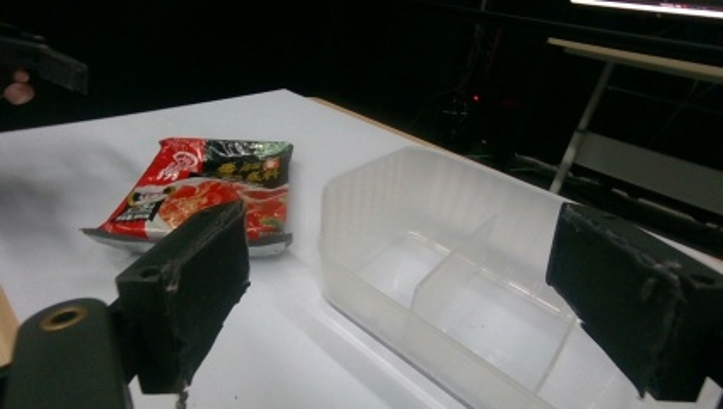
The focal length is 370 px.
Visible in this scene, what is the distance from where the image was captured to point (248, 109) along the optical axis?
0.63 metres

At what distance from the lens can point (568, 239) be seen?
0.09 metres

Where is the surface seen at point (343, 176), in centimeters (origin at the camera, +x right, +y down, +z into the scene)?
(-1.2, -2.0, 26.8)

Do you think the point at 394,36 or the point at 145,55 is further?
the point at 394,36

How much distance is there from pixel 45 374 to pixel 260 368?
0.676 feet

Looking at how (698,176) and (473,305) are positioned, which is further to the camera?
(698,176)

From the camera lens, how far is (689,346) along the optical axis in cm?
6.2

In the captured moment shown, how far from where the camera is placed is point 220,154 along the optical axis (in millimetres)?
434

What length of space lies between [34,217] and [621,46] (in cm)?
121.6

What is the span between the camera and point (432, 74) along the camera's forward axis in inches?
66.20

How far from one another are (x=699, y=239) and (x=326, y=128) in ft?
6.51

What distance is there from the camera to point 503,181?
0.999ft

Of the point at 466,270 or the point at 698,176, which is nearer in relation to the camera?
the point at 466,270

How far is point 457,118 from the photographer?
79.69 inches

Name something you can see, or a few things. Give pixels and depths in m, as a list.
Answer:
- packet [208,193]: 0.329 m
- bin [444,282]: 0.262 m

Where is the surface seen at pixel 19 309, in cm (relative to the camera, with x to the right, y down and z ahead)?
(-23.2, 7.2, 25.1)

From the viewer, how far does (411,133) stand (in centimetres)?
186.1

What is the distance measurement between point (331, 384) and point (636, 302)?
200 mm
